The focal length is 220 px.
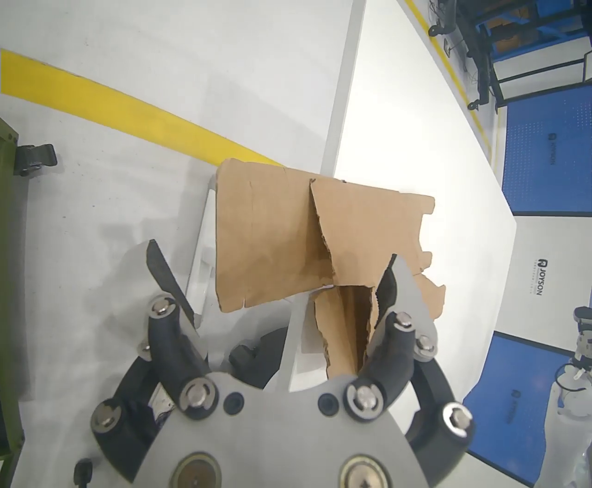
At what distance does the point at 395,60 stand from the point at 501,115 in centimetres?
413.1

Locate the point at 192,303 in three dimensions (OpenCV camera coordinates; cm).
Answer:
(-28.1, 17.2, 68.0)

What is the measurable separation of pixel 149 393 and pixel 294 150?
95.6 cm

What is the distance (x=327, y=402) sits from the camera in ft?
0.196

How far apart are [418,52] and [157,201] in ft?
2.176

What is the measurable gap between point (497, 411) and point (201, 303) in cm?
362.5

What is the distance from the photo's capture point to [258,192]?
0.124 m

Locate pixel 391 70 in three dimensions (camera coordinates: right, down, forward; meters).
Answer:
(0.095, -0.156, 0.184)

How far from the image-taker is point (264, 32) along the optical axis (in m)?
0.774

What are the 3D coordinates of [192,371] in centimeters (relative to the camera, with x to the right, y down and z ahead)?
(-2.8, 3.9, 6.8)

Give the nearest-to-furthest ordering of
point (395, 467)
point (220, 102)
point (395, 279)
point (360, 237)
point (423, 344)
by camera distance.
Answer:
1. point (395, 467)
2. point (423, 344)
3. point (395, 279)
4. point (360, 237)
5. point (220, 102)

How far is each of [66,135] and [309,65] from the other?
2.981 feet

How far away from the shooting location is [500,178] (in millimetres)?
2664

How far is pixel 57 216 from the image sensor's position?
506 millimetres

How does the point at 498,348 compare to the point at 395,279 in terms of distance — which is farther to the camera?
the point at 498,348

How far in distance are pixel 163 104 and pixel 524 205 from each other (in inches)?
145.21

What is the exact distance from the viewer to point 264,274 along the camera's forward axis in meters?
0.133

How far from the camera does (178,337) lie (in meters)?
0.078

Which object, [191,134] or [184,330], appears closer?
[184,330]

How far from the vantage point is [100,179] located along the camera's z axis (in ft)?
1.816

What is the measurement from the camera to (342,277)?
0.138 meters

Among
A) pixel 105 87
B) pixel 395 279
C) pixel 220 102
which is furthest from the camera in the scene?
pixel 220 102

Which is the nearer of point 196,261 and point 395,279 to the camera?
point 395,279
